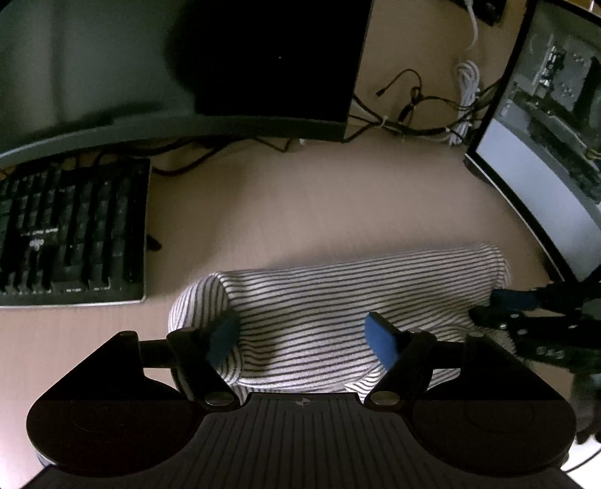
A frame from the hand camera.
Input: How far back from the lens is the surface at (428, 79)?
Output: 392 millimeters
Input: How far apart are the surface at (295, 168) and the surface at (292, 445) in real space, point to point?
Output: 320 millimeters
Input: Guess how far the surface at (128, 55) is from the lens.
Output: 142 millimeters
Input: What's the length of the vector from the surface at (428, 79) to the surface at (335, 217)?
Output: 336 millimeters
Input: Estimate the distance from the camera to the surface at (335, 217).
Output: 293 millimeters
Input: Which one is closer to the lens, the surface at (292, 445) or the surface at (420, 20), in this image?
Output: the surface at (292, 445)
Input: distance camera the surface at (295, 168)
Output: 336 millimeters
